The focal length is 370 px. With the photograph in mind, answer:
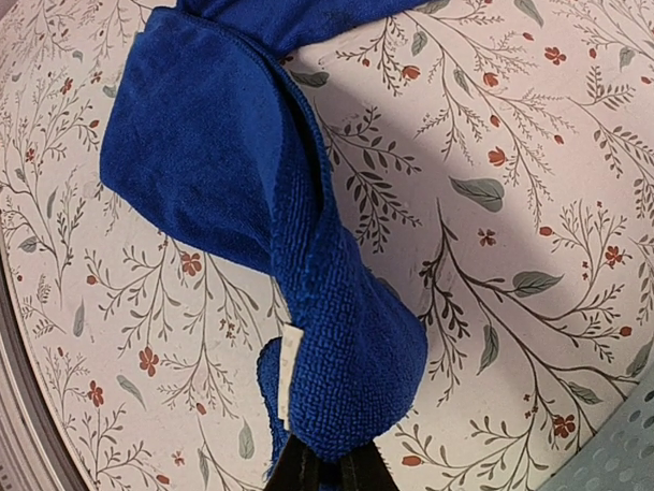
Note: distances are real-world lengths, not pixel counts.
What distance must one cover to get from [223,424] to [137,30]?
0.334 meters

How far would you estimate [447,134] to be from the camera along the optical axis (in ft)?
0.672

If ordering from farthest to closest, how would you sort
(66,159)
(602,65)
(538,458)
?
(66,159)
(602,65)
(538,458)

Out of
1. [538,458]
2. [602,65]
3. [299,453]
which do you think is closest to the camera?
[299,453]

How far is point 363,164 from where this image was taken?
210 mm

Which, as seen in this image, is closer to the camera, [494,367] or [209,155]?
[494,367]

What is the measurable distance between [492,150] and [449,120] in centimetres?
3.2

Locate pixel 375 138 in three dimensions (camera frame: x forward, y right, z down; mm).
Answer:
(212, 29, -64)

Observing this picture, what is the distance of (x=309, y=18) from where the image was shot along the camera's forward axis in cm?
22.3

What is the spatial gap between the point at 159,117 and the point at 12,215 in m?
0.201

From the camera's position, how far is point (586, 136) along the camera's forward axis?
0.189m

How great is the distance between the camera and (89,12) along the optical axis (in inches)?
11.47

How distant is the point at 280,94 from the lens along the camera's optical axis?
0.596 feet

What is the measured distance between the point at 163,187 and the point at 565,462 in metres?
0.309

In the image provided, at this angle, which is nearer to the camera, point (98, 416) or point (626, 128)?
point (626, 128)

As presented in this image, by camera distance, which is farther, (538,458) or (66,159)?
(66,159)

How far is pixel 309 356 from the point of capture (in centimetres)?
8.0

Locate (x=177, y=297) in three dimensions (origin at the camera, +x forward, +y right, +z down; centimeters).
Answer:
(21.8, -9.5, 3.3)

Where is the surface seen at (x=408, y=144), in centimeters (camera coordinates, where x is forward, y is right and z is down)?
(20.8, 4.8, -6.0)

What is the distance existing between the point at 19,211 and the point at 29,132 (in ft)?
0.279

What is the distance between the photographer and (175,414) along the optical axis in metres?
0.207

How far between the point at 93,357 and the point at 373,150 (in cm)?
24.3

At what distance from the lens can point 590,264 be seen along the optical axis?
7.03 inches
